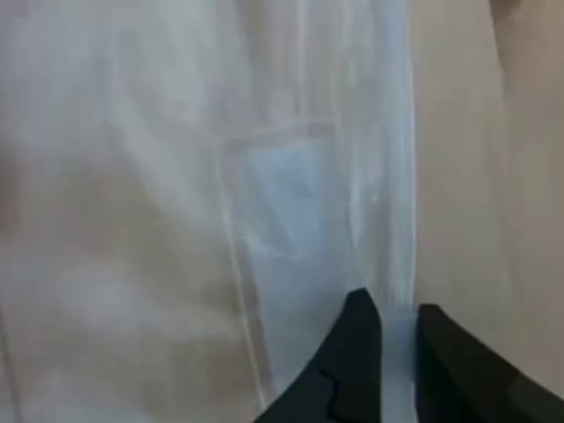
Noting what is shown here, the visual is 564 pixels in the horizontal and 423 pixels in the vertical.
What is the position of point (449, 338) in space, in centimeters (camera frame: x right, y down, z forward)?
(2.8, 2.1, 8.3)

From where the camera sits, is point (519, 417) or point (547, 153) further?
point (547, 153)

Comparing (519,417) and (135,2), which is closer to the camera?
(519,417)

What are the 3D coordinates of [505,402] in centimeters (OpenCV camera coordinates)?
(2.8, 2.4, 6.2)

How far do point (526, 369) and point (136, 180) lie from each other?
92 mm

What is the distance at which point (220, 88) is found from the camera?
113 mm

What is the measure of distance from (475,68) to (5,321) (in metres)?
0.112

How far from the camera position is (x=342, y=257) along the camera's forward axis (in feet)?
0.361

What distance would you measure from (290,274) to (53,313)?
49 millimetres

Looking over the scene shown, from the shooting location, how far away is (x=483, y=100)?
0.361ft

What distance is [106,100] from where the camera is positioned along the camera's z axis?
0.113 m

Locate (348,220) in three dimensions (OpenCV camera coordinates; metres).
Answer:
(0.015, 0.002, 0.110)

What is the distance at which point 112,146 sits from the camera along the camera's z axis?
0.370 ft

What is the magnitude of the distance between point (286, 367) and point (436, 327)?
3.6 cm

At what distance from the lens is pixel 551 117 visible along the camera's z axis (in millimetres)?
109

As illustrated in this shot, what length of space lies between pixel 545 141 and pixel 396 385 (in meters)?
0.062

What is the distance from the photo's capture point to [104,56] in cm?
11.4

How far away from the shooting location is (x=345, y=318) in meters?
0.095

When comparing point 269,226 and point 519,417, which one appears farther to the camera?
point 269,226

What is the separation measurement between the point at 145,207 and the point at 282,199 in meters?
0.028

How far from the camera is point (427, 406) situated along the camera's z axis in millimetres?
80
